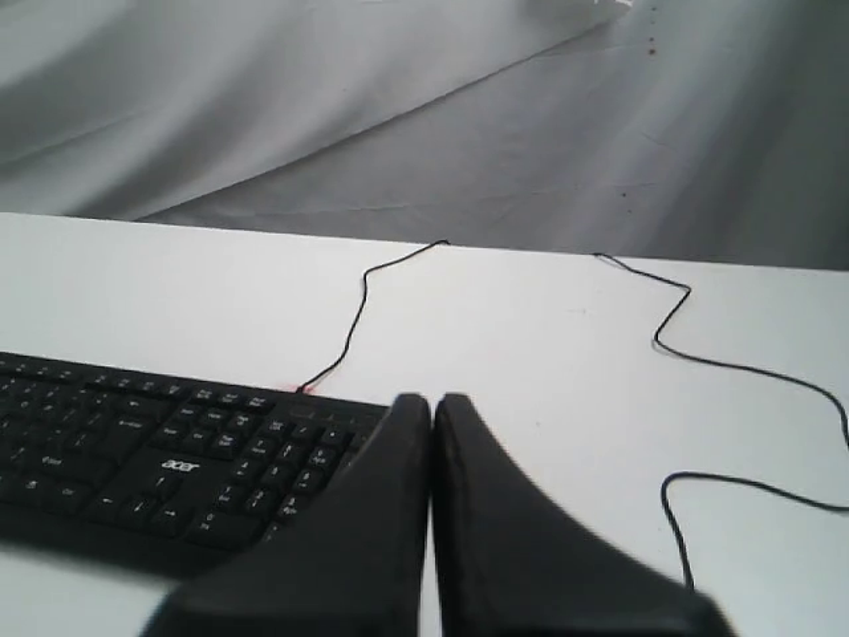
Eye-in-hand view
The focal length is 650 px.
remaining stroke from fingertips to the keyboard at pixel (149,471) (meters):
0.22
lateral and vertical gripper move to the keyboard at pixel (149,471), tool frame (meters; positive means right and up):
-0.16, -0.15
